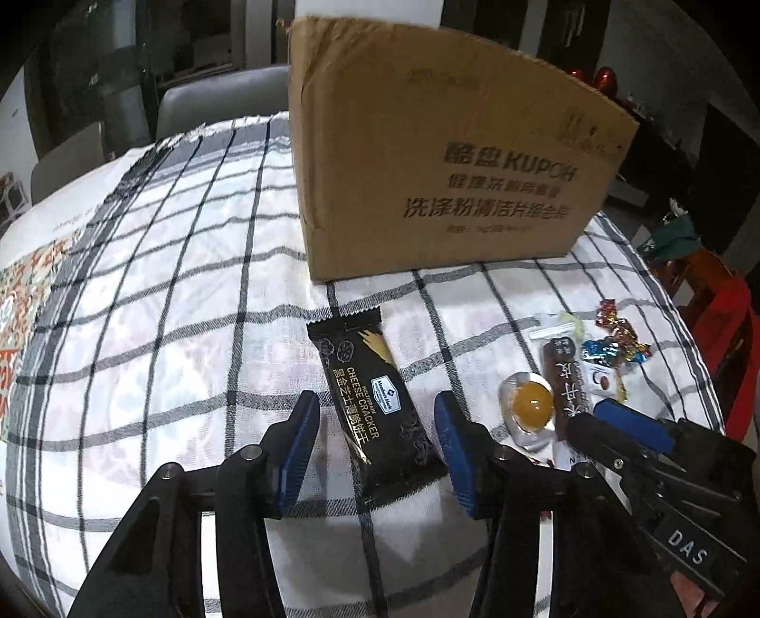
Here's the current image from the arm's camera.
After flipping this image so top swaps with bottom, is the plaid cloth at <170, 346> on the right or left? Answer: left
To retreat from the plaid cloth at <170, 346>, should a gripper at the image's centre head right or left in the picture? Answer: right
